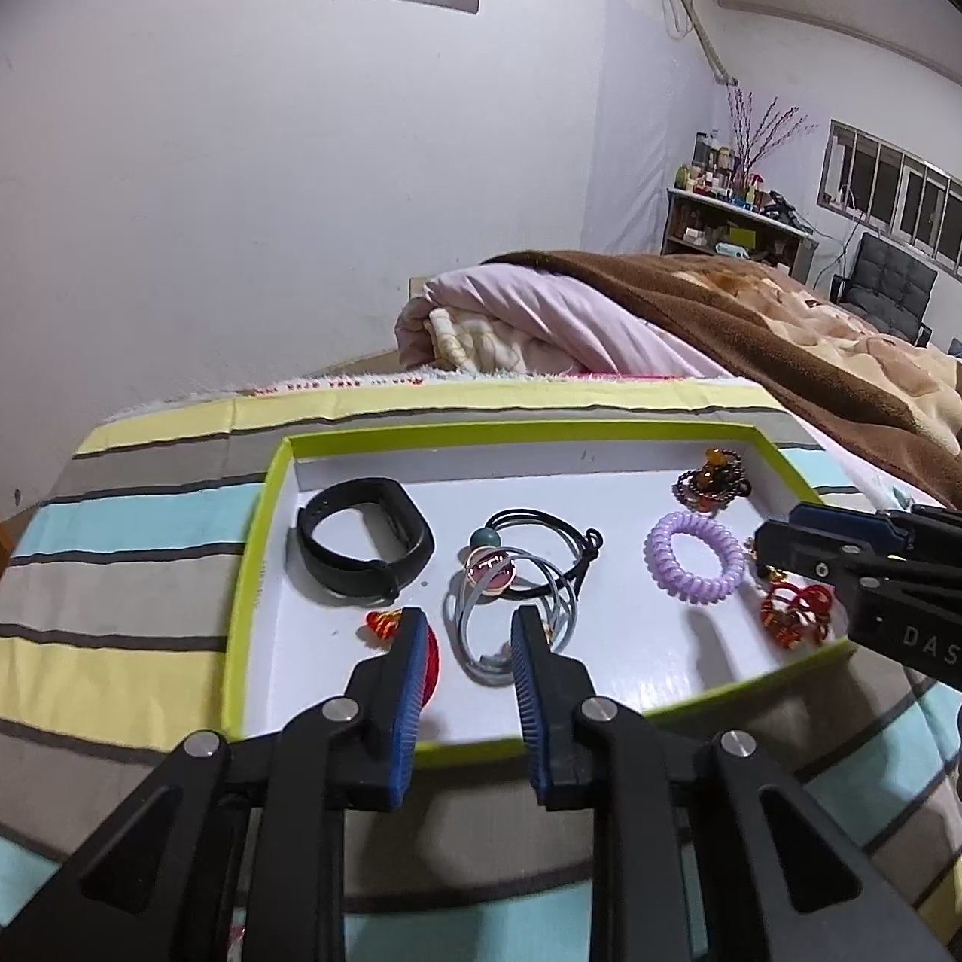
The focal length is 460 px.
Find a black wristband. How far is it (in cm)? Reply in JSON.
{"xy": [358, 579], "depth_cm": 17.6}
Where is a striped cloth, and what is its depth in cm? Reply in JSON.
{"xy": [95, 661], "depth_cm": 14.4}
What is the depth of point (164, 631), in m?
0.162
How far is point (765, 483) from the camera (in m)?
0.242
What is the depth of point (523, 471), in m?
0.246
